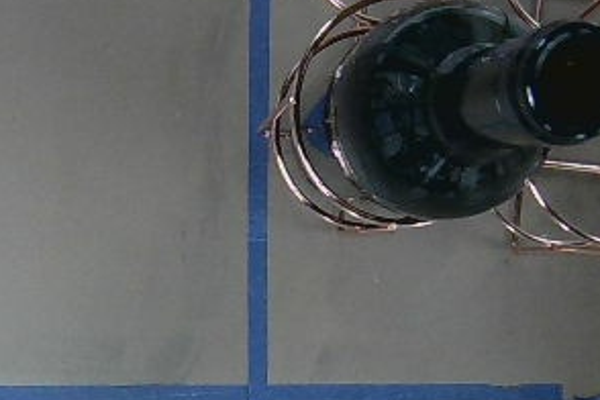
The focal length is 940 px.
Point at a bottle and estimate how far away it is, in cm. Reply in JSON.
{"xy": [443, 109], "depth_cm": 27.2}
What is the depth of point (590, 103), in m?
0.213
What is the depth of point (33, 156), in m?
0.459
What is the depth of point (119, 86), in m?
0.458
